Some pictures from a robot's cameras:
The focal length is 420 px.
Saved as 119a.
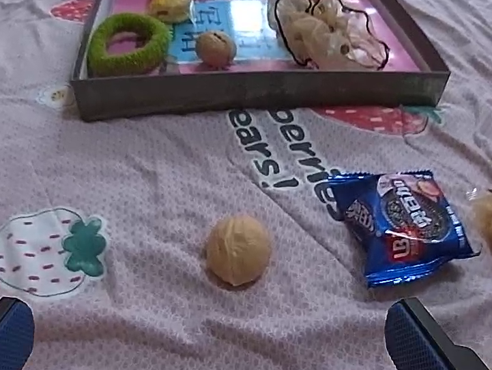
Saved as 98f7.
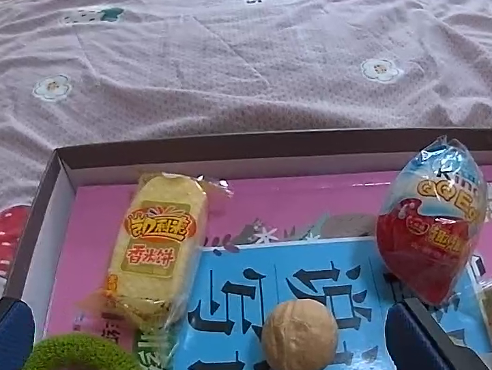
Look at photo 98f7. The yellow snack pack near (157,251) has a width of 4 cm.
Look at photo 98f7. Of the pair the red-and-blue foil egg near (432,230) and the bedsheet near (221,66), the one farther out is the bedsheet.
